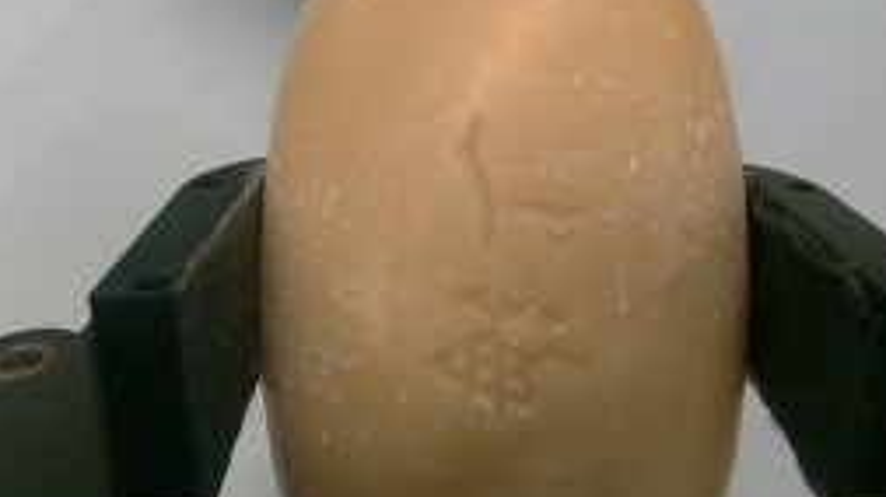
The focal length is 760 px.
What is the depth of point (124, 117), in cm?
20.9
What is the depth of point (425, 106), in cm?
8.1
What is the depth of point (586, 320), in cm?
7.8
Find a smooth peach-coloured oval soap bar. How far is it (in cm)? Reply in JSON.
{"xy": [506, 236], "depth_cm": 7.8}
